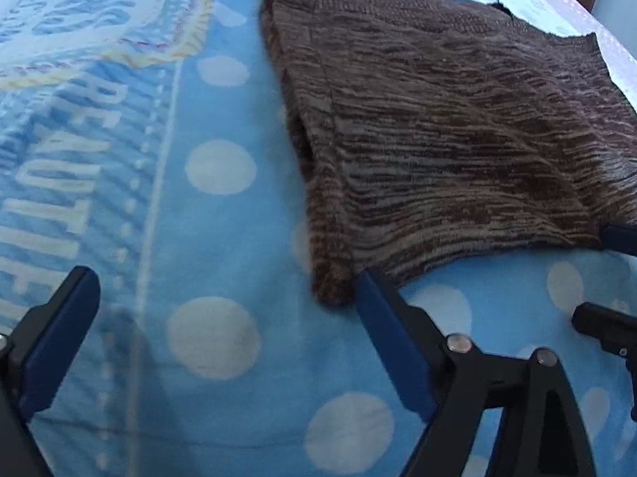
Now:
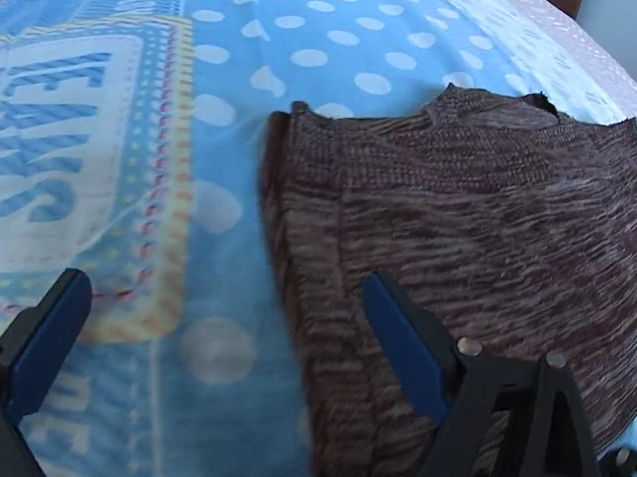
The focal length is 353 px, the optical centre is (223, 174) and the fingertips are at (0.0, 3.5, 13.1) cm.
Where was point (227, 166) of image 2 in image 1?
[239, 1]
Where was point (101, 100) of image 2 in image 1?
out of view
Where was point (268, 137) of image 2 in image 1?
out of view
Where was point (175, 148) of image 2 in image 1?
out of view
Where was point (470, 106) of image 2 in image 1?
out of view
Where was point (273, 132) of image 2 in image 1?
out of view
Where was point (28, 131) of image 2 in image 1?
out of view
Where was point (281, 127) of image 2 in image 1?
out of view
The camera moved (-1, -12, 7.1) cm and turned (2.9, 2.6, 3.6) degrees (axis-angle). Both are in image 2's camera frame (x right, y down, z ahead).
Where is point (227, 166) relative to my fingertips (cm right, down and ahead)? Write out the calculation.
In image 1: (239, 1)
Lens distortion: too large to triangulate
Depth ≈ 19.3 cm
Right of the camera = (x − centre x) × depth ÷ focal length = (227 − 223) × 19.3 ÷ 353 = 0.2 cm
Down from the camera = (y − centre y) × depth ÷ focal length = (166 − 174) × 19.3 ÷ 353 = -0.4 cm
From the fingertips = (right, down, depth) − fingertips = (0.2, -0.4, 19.3) − (0.0, 3.5, 13.1) = (0.2, -3.9, 6.2) cm
Between the fingers? no
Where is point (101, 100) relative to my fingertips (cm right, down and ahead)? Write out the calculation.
In image 1: out of view, so can't triangulate
Depth ≈ 23.7 cm
Right of the camera ≈ -8.7 cm
Down from the camera ≈ -5.3 cm
From the fingertips = (right, down, depth) − fingertips = (-8.7, -5.3, 23.7) − (0.0, 3.5, 13.1) = (-8.7, -8.8, 10.6) cm
Between the fingers? no
